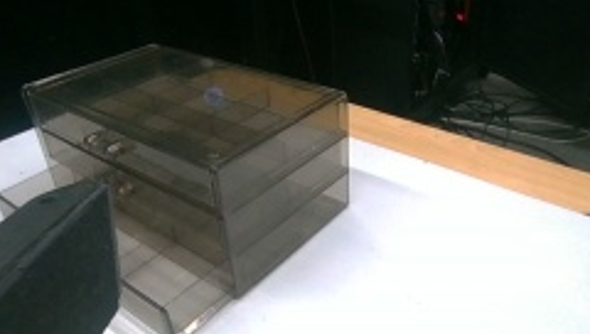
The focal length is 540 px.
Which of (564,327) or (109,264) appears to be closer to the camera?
(109,264)

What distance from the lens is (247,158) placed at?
0.321 meters

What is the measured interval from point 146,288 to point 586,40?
5.693ft

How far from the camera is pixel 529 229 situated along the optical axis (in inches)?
15.70

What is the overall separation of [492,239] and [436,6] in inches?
64.29

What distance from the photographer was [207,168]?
306 millimetres

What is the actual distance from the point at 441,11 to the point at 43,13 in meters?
1.384

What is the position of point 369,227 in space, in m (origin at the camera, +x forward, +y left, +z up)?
(0.411, -0.058, -0.046)

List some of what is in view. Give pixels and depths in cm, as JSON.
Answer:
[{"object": "organizer", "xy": [190, 170], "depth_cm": 32.0}]

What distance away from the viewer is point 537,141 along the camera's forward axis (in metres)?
1.835

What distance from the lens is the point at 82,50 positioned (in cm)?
100.5

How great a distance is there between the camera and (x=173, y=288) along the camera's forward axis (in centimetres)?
36.3

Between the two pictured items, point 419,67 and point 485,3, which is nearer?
point 419,67

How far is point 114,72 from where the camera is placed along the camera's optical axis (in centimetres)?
47.2

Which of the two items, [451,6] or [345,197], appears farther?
[451,6]

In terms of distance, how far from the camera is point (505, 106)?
2083mm

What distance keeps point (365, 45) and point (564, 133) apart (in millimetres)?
799

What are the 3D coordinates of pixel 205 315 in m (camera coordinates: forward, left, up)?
(0.334, 0.056, -0.093)
